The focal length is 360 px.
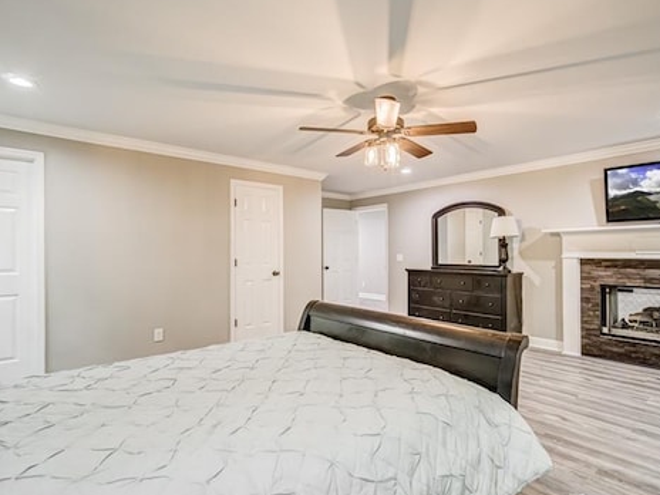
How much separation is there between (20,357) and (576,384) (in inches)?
201

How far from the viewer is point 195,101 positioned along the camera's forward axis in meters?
2.90

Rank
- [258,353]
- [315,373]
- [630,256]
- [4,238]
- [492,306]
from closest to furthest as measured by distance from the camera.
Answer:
1. [315,373]
2. [258,353]
3. [4,238]
4. [630,256]
5. [492,306]

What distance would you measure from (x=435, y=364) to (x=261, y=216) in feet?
11.2

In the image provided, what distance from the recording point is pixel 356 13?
5.91 ft

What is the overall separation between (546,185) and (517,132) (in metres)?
1.48

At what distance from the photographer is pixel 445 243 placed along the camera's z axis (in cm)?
579

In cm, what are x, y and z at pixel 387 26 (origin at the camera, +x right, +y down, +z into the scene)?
(30, -115, 189)

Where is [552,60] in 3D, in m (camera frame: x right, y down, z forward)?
(1.38, -1.15, 2.21)

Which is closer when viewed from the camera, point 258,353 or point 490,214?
point 258,353

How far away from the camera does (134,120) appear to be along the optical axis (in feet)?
10.8

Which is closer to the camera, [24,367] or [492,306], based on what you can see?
[24,367]

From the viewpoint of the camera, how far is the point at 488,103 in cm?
284

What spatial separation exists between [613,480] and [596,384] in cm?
167

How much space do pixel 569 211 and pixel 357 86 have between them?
3.46m

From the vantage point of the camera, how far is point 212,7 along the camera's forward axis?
1.80m

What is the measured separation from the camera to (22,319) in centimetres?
331

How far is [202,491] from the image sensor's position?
946 mm

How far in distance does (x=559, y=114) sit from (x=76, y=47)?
3.60 metres

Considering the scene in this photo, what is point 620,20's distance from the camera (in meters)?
1.85

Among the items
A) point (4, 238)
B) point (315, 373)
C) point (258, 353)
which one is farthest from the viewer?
point (4, 238)

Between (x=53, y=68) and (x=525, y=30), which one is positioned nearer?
(x=525, y=30)

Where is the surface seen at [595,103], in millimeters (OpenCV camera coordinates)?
(2140, -1161, 2870)
